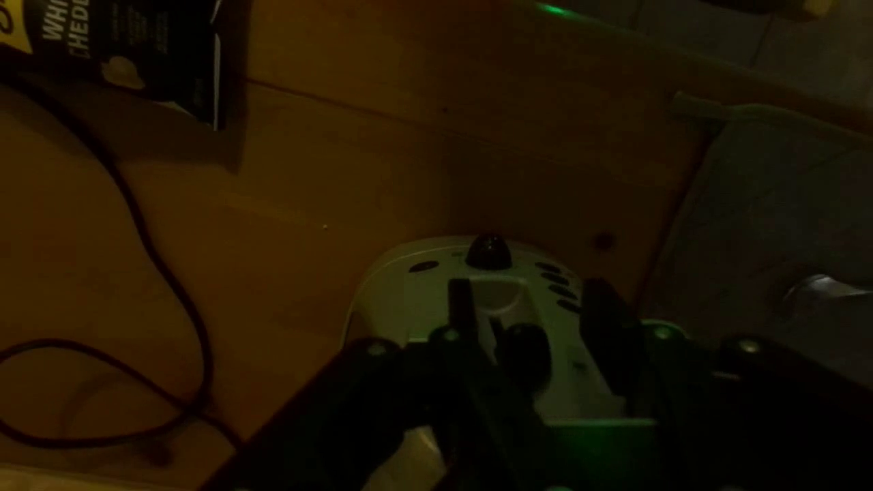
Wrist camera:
Which one is less deep in the scene, the black knob at pixel (488, 251) or the black lever switch at pixel (524, 357)?
Answer: Going with the black lever switch.
